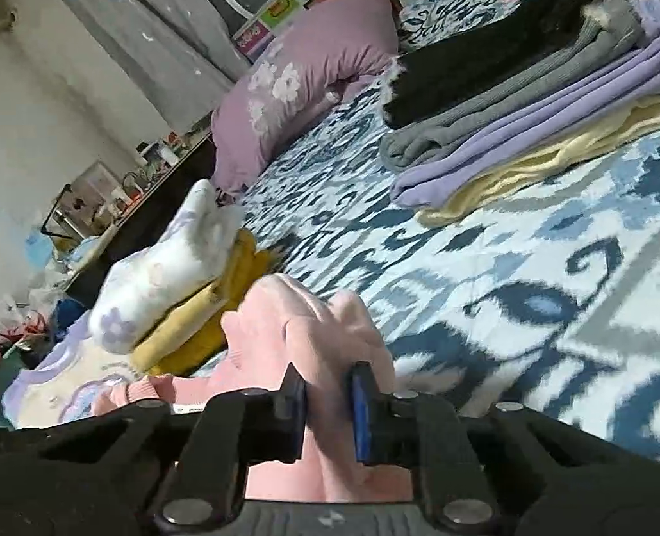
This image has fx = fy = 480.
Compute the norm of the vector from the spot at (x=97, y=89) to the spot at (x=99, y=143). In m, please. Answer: 0.294
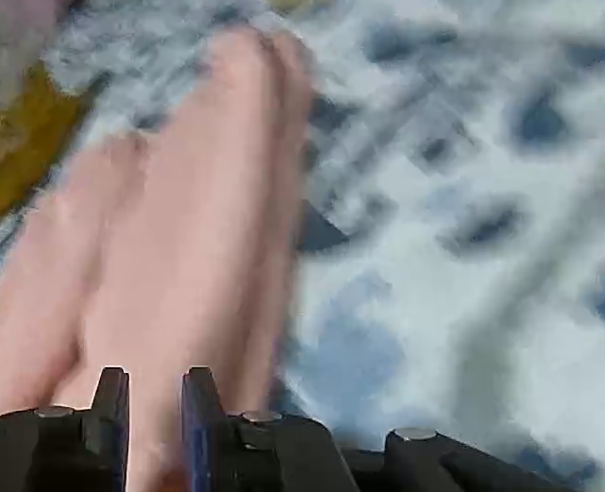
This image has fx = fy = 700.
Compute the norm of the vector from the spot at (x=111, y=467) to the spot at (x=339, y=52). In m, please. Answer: 0.314
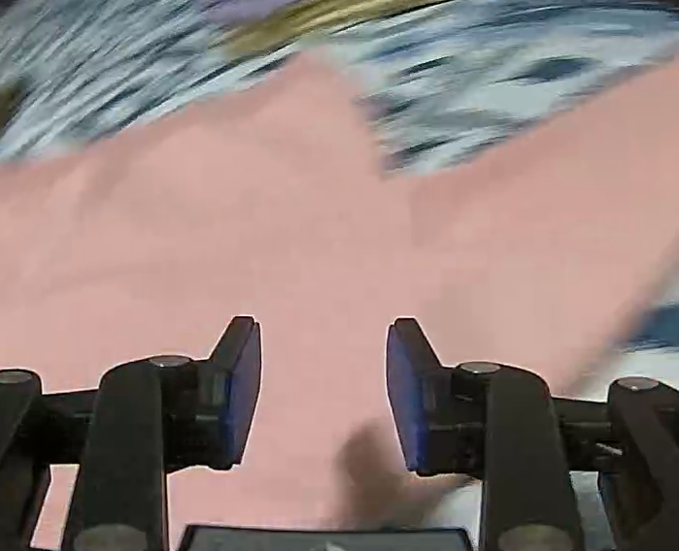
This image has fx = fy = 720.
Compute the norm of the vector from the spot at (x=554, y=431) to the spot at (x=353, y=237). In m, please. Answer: 0.214
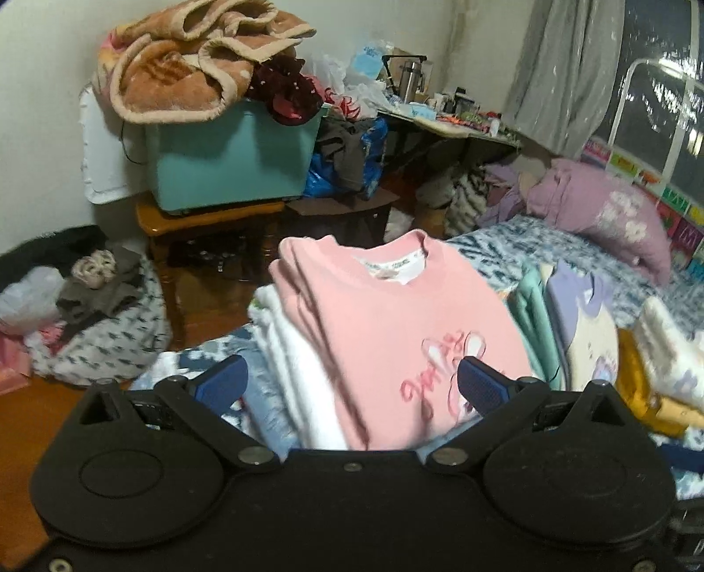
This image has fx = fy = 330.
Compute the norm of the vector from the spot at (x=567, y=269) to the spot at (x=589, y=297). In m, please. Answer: 0.092
